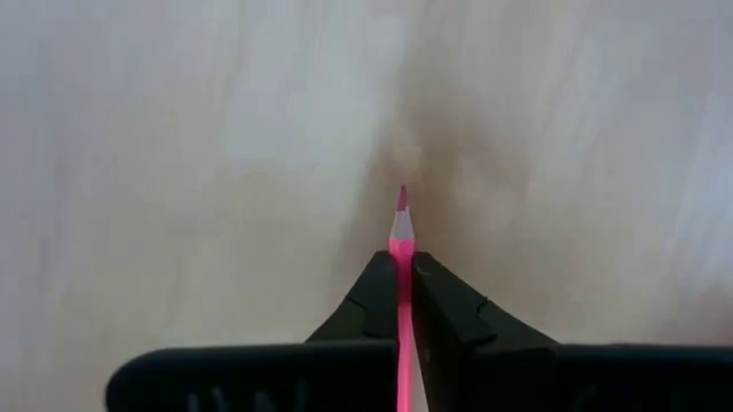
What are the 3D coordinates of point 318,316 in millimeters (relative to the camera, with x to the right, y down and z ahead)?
(-16, 34, 118)

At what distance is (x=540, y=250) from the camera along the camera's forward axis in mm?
111

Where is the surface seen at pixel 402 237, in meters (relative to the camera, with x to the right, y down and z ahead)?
(0.009, 0.008, 0.106)

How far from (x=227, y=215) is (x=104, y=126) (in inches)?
1.92

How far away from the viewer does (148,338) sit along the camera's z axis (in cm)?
12.3

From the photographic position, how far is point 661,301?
0.109 meters

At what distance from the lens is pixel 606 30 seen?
103mm

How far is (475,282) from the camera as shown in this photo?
11.3cm

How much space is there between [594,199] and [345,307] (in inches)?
3.25

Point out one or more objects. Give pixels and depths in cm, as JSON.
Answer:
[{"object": "pink pencil", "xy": [402, 229], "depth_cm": 10.7}]

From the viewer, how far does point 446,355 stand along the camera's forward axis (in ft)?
0.215

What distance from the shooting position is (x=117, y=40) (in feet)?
0.375

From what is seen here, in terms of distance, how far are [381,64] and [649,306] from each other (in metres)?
0.108

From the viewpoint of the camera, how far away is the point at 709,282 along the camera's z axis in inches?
4.25
